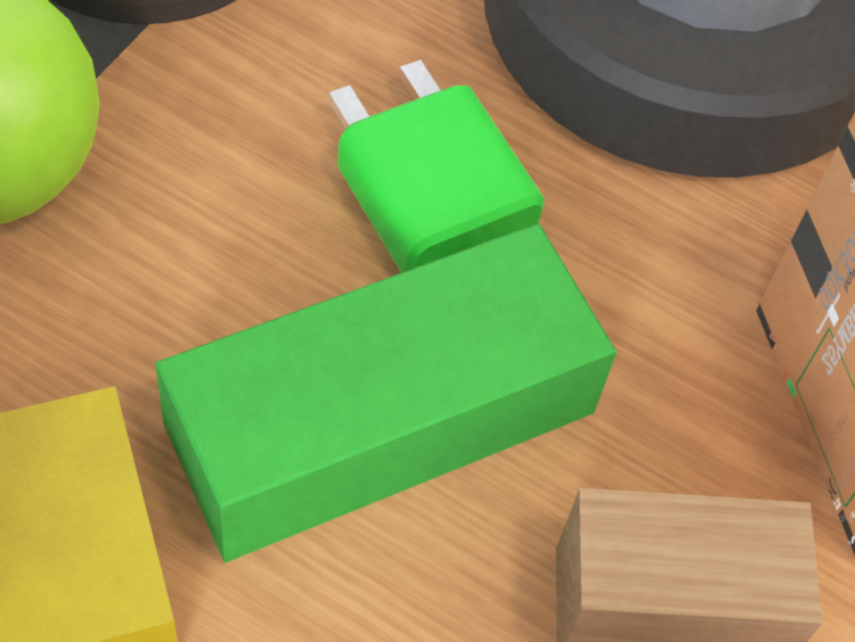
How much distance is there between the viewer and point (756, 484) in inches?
15.78

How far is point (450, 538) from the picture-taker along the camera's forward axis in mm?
387

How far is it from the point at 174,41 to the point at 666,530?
20.6 centimetres

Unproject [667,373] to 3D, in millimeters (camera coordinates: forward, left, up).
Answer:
(415, -62, -14)

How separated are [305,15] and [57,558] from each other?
189mm

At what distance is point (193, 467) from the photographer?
369 millimetres

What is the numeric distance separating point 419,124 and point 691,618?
5.97 inches

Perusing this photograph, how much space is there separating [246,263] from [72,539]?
9.9 centimetres

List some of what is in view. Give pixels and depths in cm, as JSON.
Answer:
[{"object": "block", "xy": [686, 569], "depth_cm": 34.9}]

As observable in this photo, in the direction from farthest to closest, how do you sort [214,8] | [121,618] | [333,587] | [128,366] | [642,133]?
[214,8]
[642,133]
[128,366]
[333,587]
[121,618]

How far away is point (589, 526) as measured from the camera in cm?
35.3

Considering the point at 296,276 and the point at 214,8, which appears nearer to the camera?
the point at 296,276

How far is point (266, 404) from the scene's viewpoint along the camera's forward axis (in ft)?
1.193

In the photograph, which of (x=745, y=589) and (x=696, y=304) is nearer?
(x=745, y=589)

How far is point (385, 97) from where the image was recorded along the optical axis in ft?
1.489

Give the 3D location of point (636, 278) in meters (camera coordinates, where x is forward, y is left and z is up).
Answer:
(0.429, -0.056, 0.011)

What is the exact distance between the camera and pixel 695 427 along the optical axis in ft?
1.337

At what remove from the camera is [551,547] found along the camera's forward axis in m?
0.388
